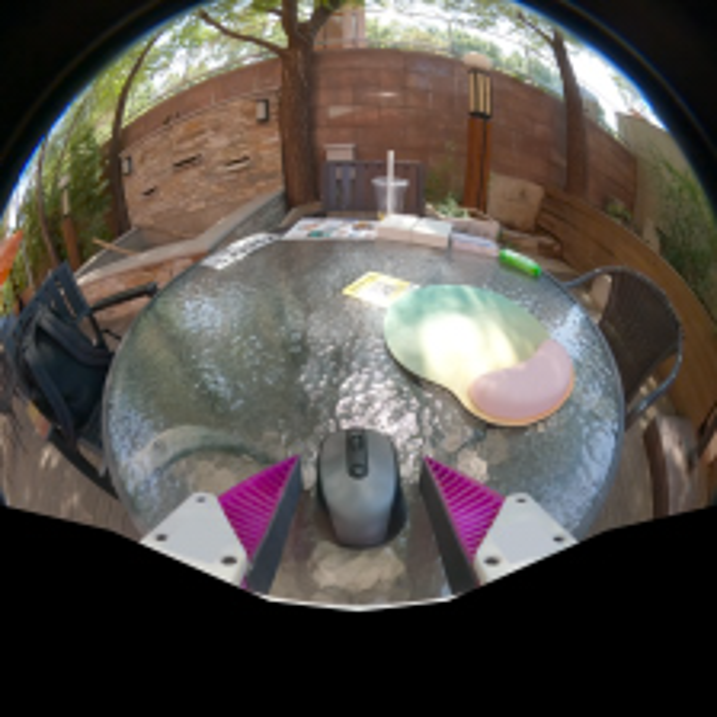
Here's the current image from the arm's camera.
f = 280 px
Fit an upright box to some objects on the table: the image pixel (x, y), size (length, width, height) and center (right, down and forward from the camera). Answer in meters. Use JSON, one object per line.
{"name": "gray computer mouse", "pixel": [360, 491], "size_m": [0.081, 0.055, 0.030], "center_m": [0.001, 0.088, 0.177]}

